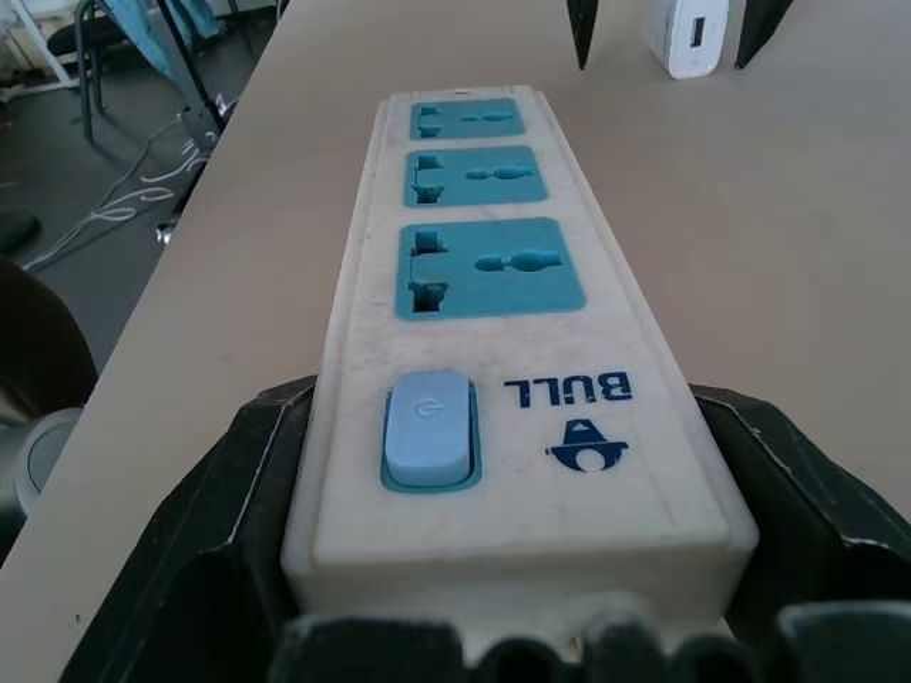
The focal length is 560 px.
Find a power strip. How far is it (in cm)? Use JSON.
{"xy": [514, 470], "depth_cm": 7.1}
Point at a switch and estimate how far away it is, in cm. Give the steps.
Position in the image: (429, 426)
Edges: (386, 429), (470, 429)
Size in pixels = 470 − 386 = 84 px
Real size ≈ 1.1 cm
Depth = focal length × real size / size in pixels = 560 × 1.1 / 84 = 7.3 cm
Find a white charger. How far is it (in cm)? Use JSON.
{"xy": [685, 29], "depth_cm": 26.0}
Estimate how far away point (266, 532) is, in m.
0.062
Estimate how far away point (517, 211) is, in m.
0.124
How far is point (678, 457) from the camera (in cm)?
7.0
